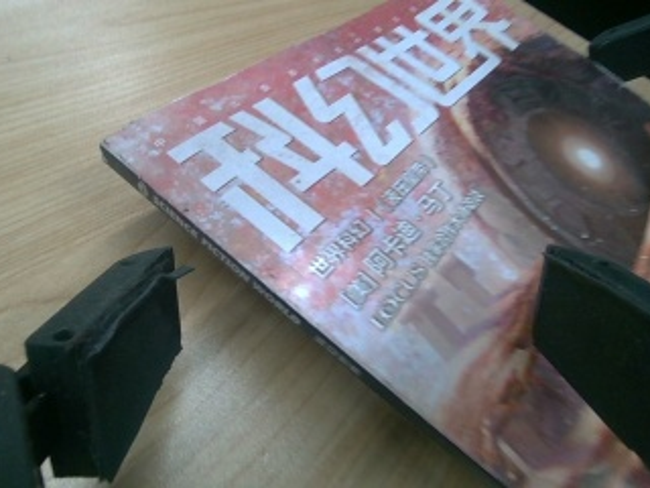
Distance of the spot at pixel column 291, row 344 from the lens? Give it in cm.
Approximately 12.3cm.

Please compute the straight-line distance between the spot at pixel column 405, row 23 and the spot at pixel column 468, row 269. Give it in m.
I'd say 0.118m.

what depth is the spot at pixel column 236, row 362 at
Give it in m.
Roughly 0.116m.

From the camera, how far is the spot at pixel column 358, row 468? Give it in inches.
About 4.3in from the camera.

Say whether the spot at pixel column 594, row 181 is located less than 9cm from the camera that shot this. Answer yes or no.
no

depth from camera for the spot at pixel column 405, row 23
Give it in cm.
The depth is 17.9cm.

